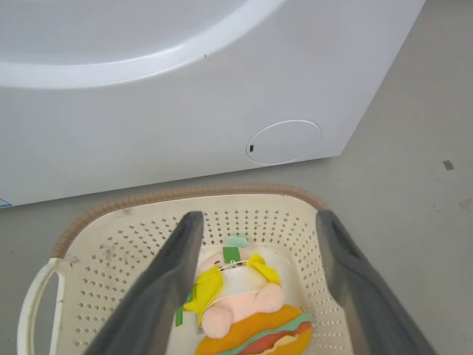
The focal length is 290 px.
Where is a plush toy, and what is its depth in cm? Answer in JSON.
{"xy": [238, 291], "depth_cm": 34.3}
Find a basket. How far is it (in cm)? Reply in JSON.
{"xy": [106, 248], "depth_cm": 34.2}
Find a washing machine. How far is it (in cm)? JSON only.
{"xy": [83, 96], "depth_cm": 27.3}
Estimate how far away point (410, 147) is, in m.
0.547
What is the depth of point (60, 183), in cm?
39.8
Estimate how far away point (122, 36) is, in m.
0.248
